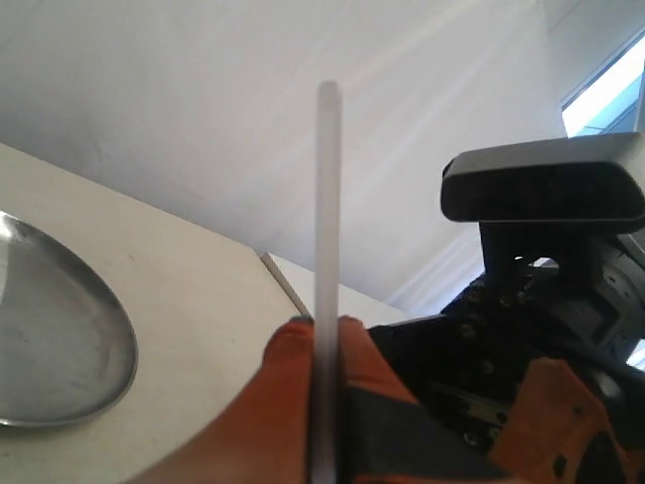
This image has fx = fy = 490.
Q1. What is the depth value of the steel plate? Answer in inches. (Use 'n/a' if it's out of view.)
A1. 18.0 inches

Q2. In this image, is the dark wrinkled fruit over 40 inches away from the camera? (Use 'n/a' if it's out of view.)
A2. n/a

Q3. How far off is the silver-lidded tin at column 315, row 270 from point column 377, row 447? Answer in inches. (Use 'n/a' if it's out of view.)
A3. n/a

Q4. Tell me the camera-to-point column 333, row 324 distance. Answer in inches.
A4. 4.3 inches

